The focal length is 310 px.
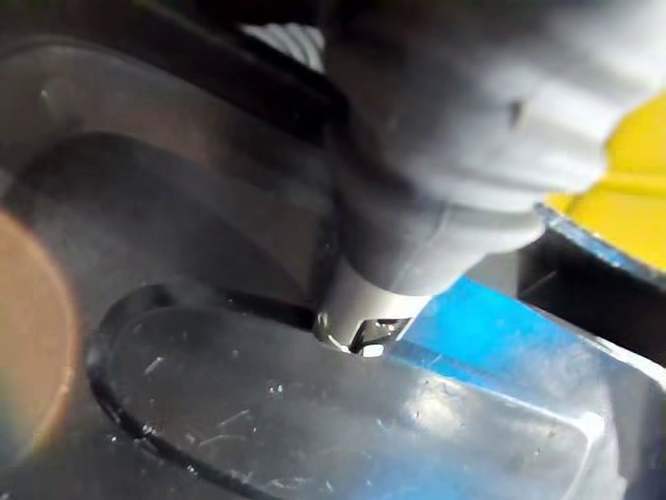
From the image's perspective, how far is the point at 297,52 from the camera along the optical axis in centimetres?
7.6

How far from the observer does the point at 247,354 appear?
10.7 centimetres

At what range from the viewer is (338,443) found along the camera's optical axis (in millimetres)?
108

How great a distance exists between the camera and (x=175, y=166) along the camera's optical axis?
99mm

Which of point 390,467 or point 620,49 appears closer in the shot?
point 620,49

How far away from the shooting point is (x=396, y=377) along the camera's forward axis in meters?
0.111

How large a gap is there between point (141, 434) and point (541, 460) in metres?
0.144

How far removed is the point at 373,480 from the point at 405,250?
0.301 ft

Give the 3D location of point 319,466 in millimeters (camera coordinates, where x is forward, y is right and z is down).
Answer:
(104, -7, 68)

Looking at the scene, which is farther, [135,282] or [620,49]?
[135,282]

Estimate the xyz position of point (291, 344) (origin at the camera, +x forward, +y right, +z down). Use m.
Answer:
(0.108, -0.017, 0.029)

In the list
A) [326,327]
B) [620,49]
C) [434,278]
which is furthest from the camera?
[326,327]

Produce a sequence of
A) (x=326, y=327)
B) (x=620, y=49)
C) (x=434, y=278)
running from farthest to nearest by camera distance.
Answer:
(x=326, y=327)
(x=434, y=278)
(x=620, y=49)

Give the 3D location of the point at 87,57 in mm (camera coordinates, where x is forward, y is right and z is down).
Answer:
(86, -70, -56)

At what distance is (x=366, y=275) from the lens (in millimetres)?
71

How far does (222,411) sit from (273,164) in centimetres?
8.4

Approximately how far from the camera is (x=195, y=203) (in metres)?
0.100

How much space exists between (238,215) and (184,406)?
0.068 m

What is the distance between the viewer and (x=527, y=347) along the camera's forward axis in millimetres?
115

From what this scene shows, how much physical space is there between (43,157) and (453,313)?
14.2cm

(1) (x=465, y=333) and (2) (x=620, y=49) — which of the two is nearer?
(2) (x=620, y=49)

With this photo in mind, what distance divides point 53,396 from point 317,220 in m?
0.105

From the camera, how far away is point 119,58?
8.5cm
